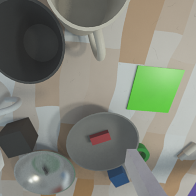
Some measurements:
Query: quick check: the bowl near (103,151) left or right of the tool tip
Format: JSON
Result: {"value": "right"}
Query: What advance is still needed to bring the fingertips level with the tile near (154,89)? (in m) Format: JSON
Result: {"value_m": 0.175}
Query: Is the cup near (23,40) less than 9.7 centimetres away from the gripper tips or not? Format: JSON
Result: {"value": false}
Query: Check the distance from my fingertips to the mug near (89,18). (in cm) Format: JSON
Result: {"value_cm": 21.0}
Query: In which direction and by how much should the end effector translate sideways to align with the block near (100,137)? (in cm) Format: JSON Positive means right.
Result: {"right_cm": 5.9}
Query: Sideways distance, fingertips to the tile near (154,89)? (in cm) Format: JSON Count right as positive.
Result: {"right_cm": 15.9}
